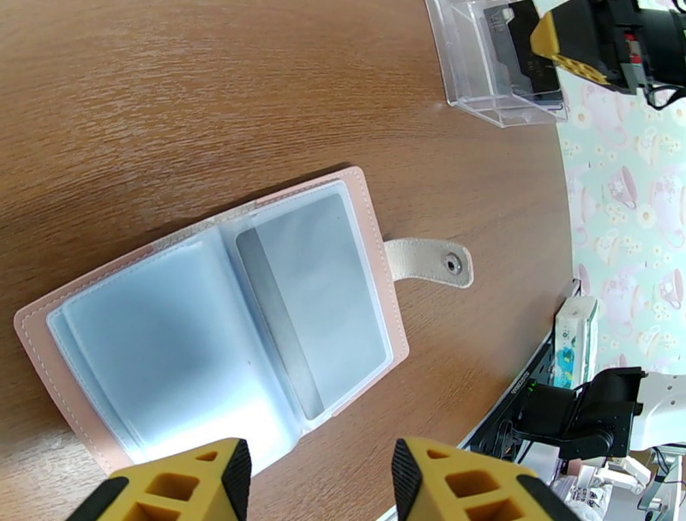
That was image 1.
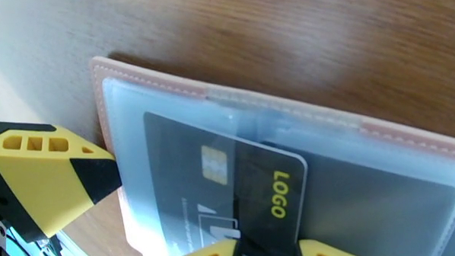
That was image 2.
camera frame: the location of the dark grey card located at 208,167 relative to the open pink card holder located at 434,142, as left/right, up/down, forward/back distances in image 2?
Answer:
6.0 cm left, 1.2 cm down, 2.6 cm forward
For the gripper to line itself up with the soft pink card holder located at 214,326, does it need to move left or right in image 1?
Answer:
left
